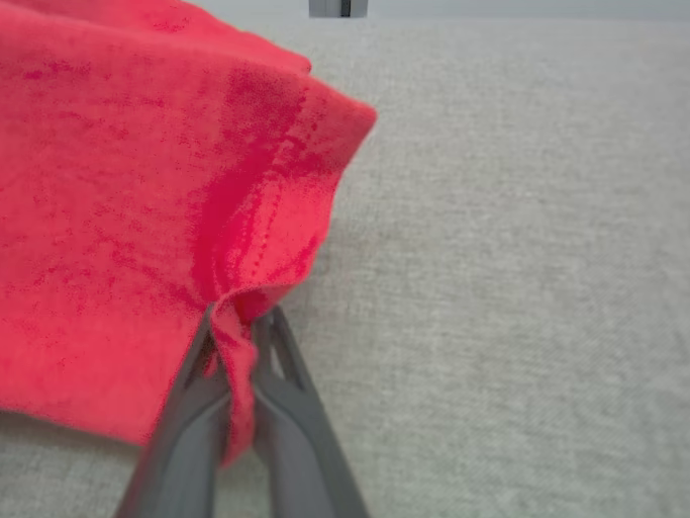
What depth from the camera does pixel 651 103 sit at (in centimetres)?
21.1

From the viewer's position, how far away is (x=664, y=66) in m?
0.24

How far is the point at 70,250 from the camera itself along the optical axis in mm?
100

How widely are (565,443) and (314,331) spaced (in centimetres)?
5.9

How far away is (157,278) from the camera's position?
0.346 ft

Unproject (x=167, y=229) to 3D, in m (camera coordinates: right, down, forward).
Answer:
(-0.040, -0.007, 0.105)

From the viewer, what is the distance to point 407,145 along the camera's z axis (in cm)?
18.2

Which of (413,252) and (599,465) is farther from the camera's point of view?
(413,252)

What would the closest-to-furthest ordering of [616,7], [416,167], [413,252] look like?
[413,252] < [416,167] < [616,7]

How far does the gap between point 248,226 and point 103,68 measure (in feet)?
0.15

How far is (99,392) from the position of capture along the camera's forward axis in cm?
9.6

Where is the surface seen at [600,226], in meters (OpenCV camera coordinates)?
(0.073, -0.009, 0.158)

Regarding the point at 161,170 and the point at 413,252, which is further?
the point at 413,252

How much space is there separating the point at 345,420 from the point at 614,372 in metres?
0.06

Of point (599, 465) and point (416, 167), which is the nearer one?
point (599, 465)

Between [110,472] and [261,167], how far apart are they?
75 millimetres

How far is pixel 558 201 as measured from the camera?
16.4 centimetres

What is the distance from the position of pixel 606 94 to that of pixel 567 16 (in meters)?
0.39

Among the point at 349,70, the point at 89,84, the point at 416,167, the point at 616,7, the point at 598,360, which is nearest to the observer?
the point at 89,84

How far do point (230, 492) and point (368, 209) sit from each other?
0.09 metres

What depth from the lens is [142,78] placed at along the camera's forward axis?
0.10m

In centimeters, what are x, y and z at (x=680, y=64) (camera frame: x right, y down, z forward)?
(14.2, -8.3, 24.1)

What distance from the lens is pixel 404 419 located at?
0.11m
